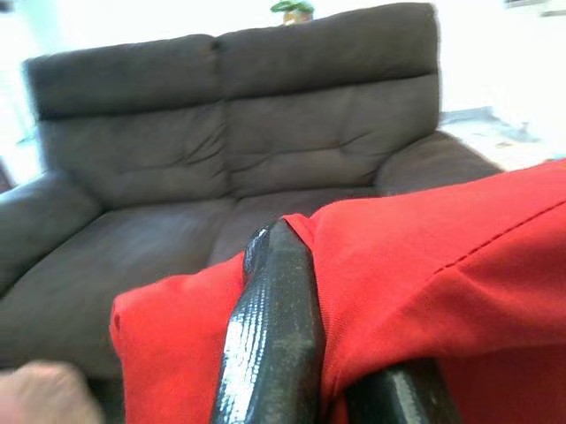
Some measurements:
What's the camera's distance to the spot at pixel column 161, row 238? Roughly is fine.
36 in.
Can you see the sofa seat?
Yes.
